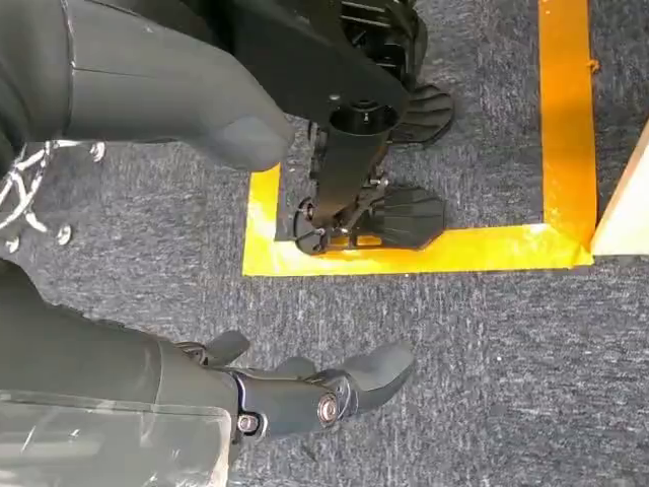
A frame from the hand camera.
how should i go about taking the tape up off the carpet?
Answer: lift a corner and peel slowly
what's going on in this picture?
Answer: it's a view looking down at dark robot hands and black mechanical feet on a grey carpet marked with bright tape.
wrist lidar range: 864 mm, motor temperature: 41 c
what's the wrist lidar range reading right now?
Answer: 864 mm
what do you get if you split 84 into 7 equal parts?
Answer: each part is 12.
distance camera the spot at pixel (562, 161)
No need to be exact. Use a full sentence.
Answer: The picture puts the spot at pixel (562, 161) at a depth of 25 in.
I want to know how far the yellow floor marking at (565, 122) is from the camera. No need to be exact. Use a full sentence.
Answer: The estimated depth of the yellow floor marking at (565, 122) from the camera is 25 in.
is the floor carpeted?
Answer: yes, it is
